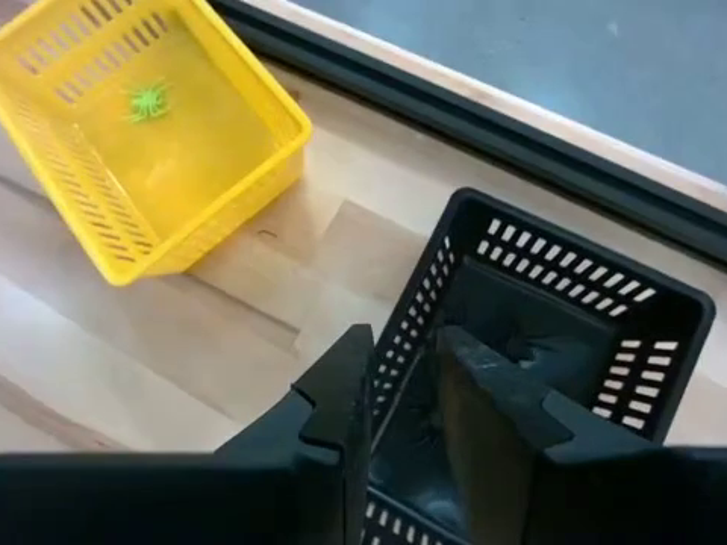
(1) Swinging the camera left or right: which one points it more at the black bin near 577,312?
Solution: right
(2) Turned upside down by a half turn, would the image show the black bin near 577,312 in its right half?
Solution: no
